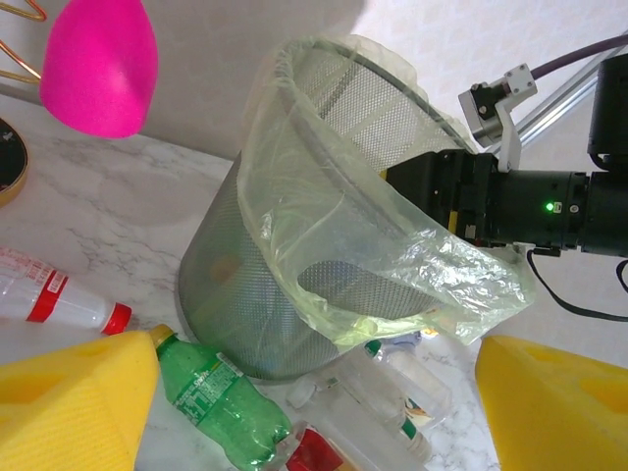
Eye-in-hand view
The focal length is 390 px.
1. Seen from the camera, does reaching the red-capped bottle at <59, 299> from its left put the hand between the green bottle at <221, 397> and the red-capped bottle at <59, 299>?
no
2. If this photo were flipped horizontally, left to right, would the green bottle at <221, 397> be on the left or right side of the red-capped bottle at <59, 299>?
left
